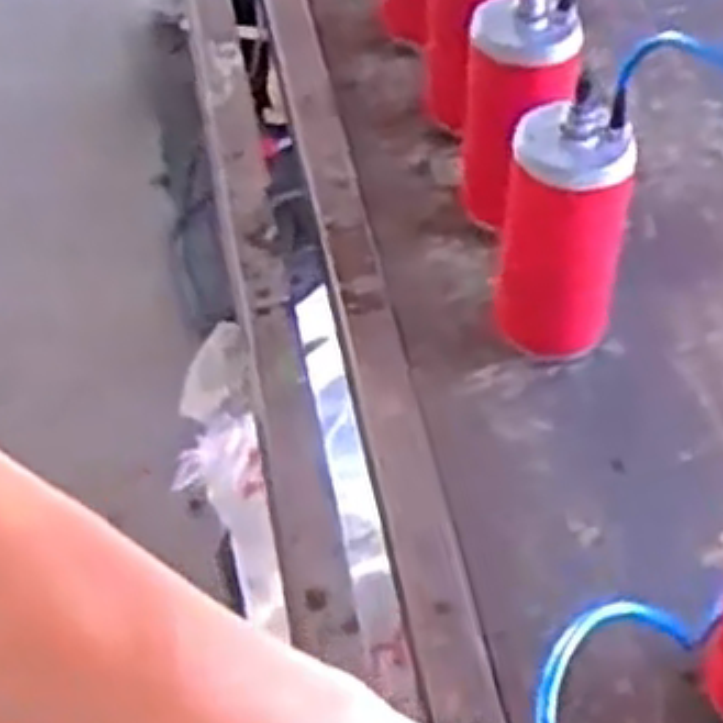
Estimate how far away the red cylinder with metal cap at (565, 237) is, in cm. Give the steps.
Edge pixels: (586, 81), (544, 359)
Actual span ≈ 18.4 cm
Span in pixels = √((586 - 544)² + (359 - 81)²) = 281 px
Focal length ≈ 1430 px
Depth = focal length × actual span / span in pixels = 1430 × 18.4 / 281 = 93.6 cm
